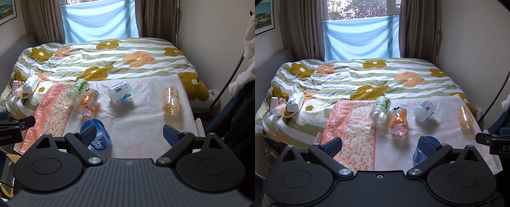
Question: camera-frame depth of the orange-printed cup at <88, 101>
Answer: ~37.4 centimeters.

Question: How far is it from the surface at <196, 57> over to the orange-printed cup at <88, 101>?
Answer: ~113.1 centimeters.

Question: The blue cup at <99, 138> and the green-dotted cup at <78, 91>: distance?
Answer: ~22.5 centimeters.

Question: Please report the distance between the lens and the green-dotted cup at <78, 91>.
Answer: ~41.6 centimeters.

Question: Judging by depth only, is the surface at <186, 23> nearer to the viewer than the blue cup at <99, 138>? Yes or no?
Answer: No.

